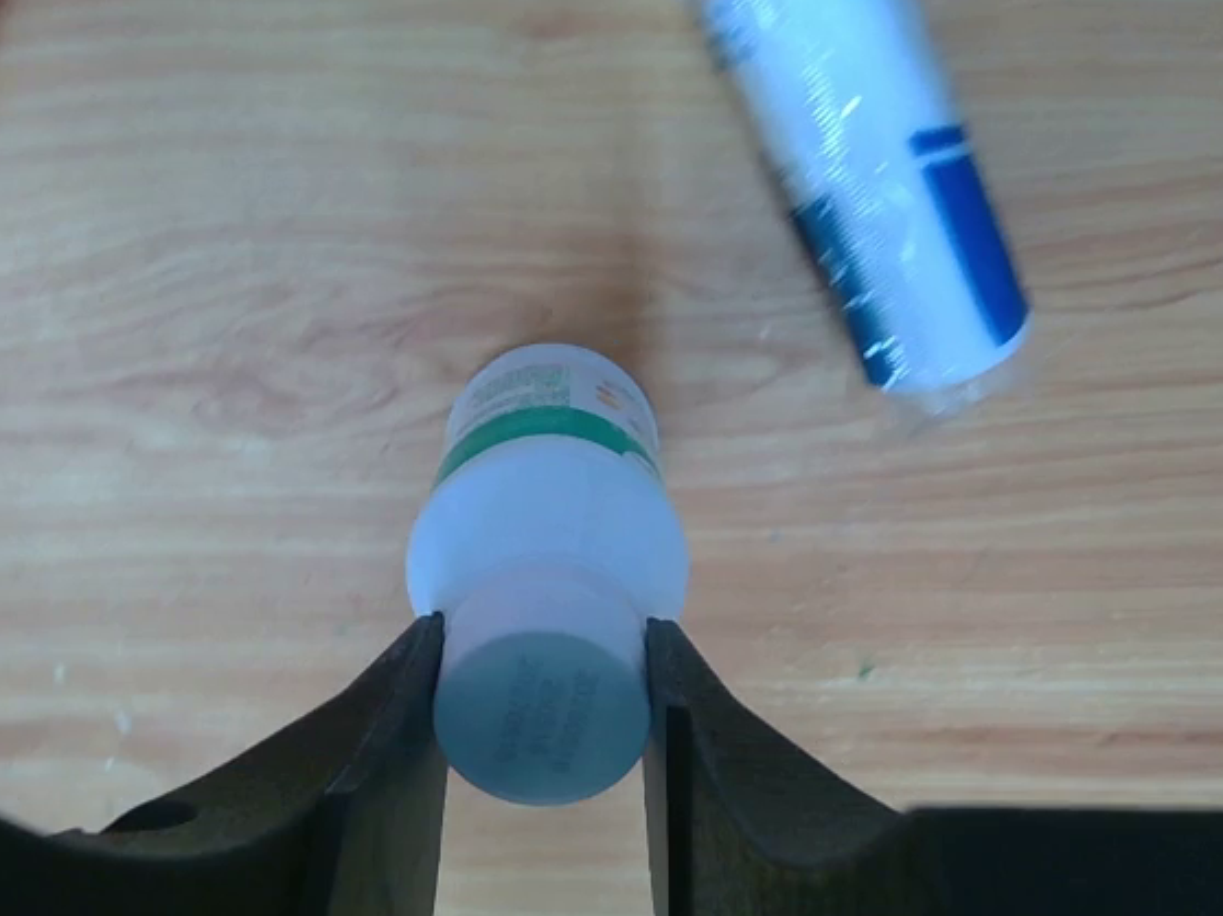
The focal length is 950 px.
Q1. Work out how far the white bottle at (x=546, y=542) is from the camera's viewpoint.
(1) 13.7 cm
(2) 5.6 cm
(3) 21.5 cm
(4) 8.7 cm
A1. 1

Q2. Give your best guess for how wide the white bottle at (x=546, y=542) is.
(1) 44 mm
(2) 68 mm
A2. 1

